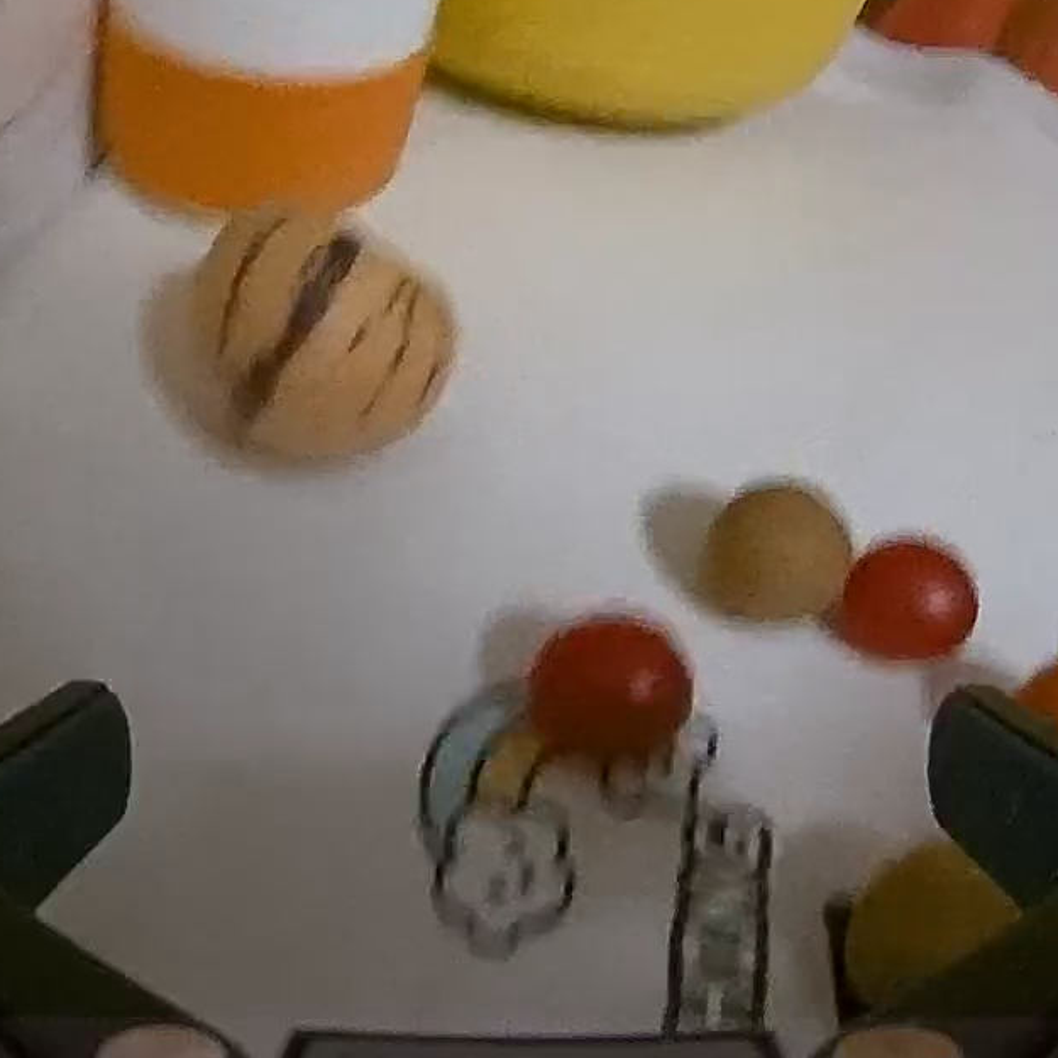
Prompt: A tight bounding box around the red cherry tomato at (608, 686) must grow to also include the striped melon. Which side edge has to be pushed outward, the right or left one?
Response: Left.

Prompt: Suppose a robot drags the striped melon a little to the left. Relative to the image, is that toward the centre or away from the centre?
Response: Away from the centre.

Prompt: If you index the photo as a matrix with rows counted from the top, does the red cherry tomato at (608, 686) sit in a later row than the striped melon?
Response: Yes.

